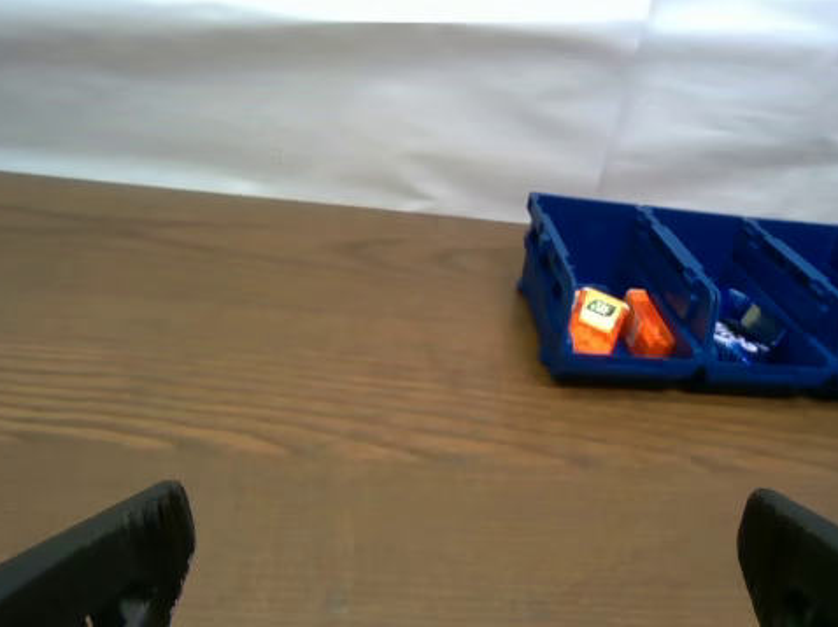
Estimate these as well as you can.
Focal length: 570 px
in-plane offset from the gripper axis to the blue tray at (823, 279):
242 mm to the right / 84 mm down
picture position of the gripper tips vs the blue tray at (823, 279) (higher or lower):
lower
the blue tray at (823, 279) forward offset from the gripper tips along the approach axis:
315 mm
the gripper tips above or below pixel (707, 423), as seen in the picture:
below
